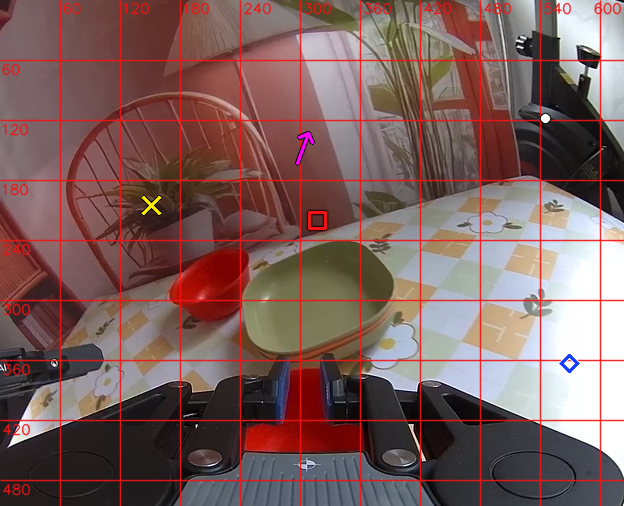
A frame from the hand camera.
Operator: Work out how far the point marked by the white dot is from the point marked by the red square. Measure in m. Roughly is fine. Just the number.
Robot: 0.58
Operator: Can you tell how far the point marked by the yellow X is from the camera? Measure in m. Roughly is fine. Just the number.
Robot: 0.58
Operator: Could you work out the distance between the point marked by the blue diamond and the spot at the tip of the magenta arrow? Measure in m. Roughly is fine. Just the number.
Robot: 0.53
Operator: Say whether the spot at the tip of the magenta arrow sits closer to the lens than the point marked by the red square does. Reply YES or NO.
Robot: YES
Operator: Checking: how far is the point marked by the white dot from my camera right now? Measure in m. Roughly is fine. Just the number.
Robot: 0.56
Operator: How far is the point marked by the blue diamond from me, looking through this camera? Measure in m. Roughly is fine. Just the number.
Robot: 0.20
